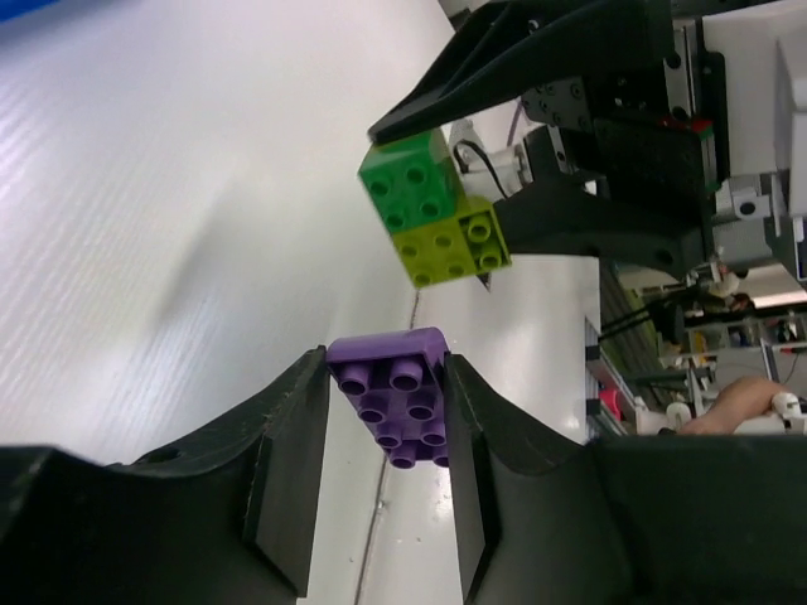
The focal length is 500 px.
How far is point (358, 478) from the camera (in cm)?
37.5
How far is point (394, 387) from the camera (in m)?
0.142
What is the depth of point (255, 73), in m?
0.360
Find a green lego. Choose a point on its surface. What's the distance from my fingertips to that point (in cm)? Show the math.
Where the fingertips would meet: at (385, 364), depth ≈ 14.9 cm
Green lego: at (410, 177), depth ≈ 19.7 cm
Ahead = object depth - fingertip depth = 19.7 - 14.9 = 4.8 cm
Right of the fingertips ≈ 0.8 cm
Down from the fingertips ≈ -6.9 cm
Straight-line distance = sqrt(ahead^2 + right^2 + down^2) = sqrt(4.8^2 + 0.8^2 + (-6.9)^2) = 8.4 cm
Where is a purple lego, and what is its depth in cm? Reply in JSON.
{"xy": [387, 374], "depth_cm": 14.6}
